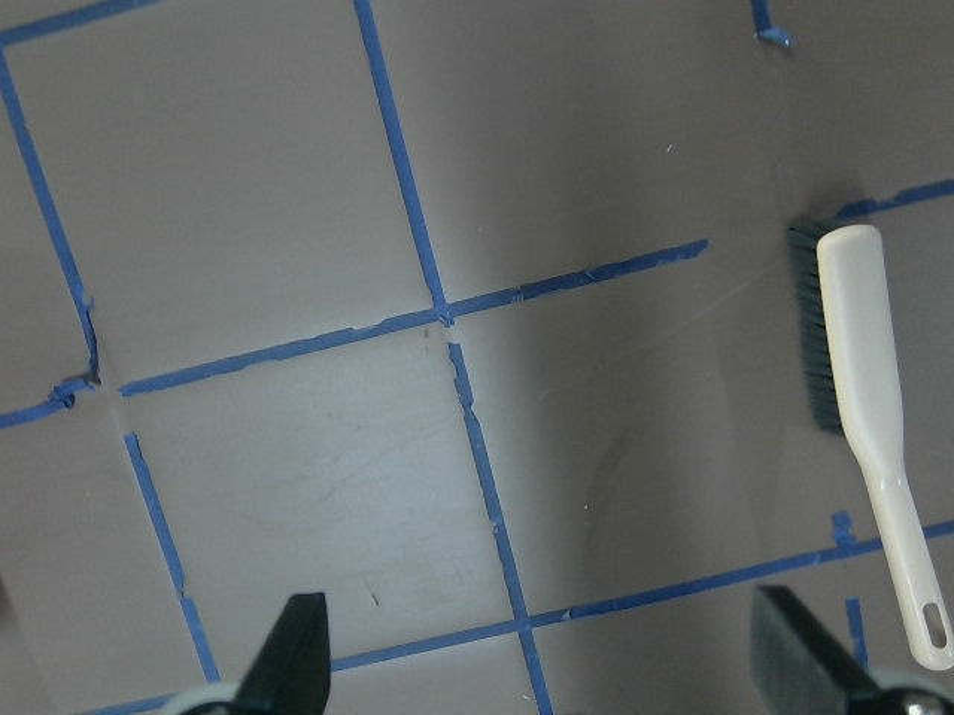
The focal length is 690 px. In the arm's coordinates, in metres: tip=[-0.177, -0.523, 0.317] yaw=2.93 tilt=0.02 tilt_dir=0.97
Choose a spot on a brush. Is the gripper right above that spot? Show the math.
Brush: at (850, 356)
Going straight down, the gripper lands at: (506, 379)
Gap right in the image ≈ 0.209 m
Gap up in the image ≈ 0.019 m
Image right, in the arm's axes = (cos(yaw), sin(yaw)) = (cos(2.93), sin(2.93)) = (-0.978, 0.210)
Image up, in the arm's axes = (-sin(yaw), cos(yaw)) = (-0.210, -0.978)
Move = gap right × image right + gap up × image up = 0.209 × (-0.978, 0.210) + 0.019 × (-0.210, -0.978) = (-0.208, 0.025) m
Goal = tip + move = (-0.177, -0.523) + (-0.208, 0.025) = (-0.385, -0.498) m
Length of the move = √((-0.208)² + 0.025²) = 0.209 m
Lined up (within 0.02 m)? 0.209 ≥ 0.02, so no
